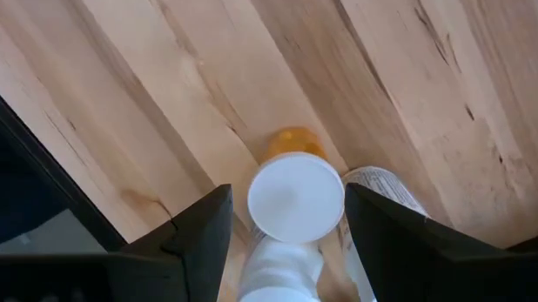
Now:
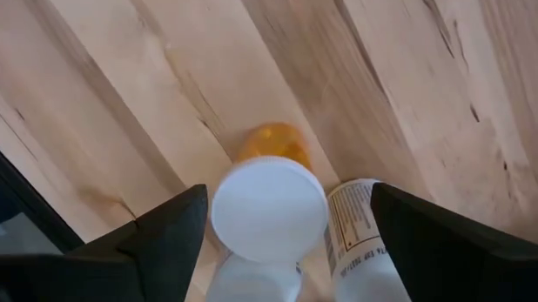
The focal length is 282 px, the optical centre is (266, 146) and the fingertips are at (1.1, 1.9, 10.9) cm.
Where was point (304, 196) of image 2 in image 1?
[324, 184]
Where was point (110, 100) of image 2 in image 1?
[151, 113]
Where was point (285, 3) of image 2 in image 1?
[299, 23]
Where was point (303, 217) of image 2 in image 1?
[324, 200]
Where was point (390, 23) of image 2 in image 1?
[391, 37]
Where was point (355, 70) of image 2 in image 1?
[362, 77]
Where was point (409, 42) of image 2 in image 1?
[408, 52]
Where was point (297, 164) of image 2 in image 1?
[317, 157]
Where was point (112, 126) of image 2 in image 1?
[153, 135]
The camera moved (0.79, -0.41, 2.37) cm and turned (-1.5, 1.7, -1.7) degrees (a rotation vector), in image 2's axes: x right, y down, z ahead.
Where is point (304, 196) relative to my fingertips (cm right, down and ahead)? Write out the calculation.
Match in image 1: (324, 184)
Lens distortion: small
Without the rotation = (324, 184) rotated by (1.5, -1.7, 1.7) degrees = (314, 178)
Disparity in y = 178 - 196 = -18 px
Pixels from centre = 178 - 146 = 32 px
Depth = (focal length · move down - pixels from centre · move ahead) / disparity = (282 · (-0.41) - 32 · 2.37) / (-18) = (-115.62 - 75.84) / (-18) = -191.46 / (-18) = 10.6 cm
Right of the camera = (x - centre x) · depth / focal length = (304 - 266) · 10.6 / 282 = 1.4 cm
Down from the camera = (y - centre y) · depth / focal length = (196 - 146) · 10.6 / 282 = 1.9 cm
Offset = (right, down, depth) - fingertips = (1.4, 1.9, 10.6) - (1.1, 1.9, 10.9) = (0.3, 0.0, -0.3) cm
If I closed now, would that point be between the fingertips? yes
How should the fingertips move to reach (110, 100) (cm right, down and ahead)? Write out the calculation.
Match in image 1: (151, 113)
Lens distortion: small
Without the rotation = (151, 113) rotated by (1.5, -1.7, 1.7) degrees = (142, 101)
Disparity in x = 142 - 110 = 32 px
Pixels from centre = 142 - 266 = -124 px
Depth = (focal length · move right - pixels from centre · move ahead) / disparity = (282 · 0.79 - (-124) · 2.37) / 32 = (222.78 - (-293.88)) / 32 = 516.66 / 32 = 16.1 cm
Right of the camera = (x - centre x) · depth / focal length = (110 - 266) · 16.1 / 282 = -8.9 cm
Down from the camera = (y - centre y) · depth / focal length = (100 - 146) · 16.1 / 282 = -2.6 cm
Offset = (right, down, depth) - fingertips = (-8.9, -2.6, 16.1) - (1.1, 1.9, 10.9) = (-10.0, -4.5, 5.2) cm
If I closed now, would that point be between the fingertips? no
